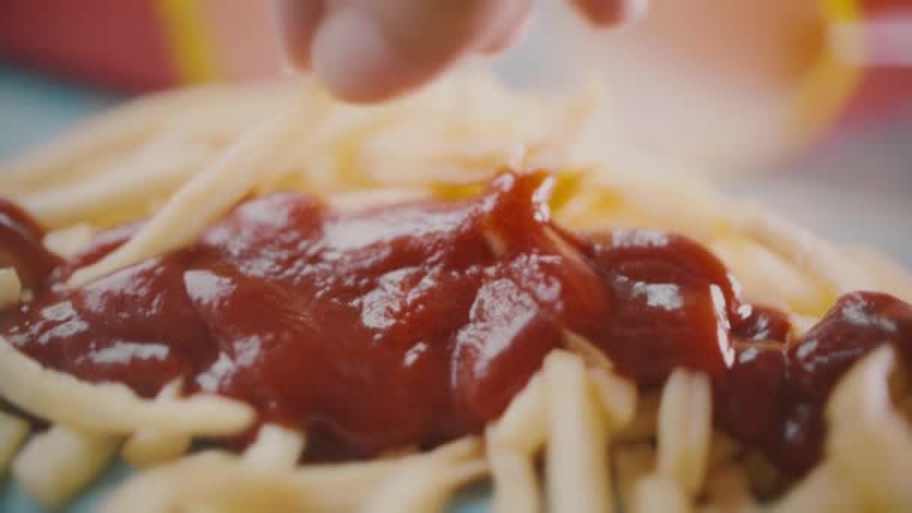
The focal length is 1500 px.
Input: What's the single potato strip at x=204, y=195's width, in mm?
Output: 8 mm
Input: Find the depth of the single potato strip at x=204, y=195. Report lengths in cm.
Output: 25.9 cm
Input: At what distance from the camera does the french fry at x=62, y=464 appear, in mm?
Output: 231 mm
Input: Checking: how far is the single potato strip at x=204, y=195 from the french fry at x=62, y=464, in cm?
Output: 5.4 cm
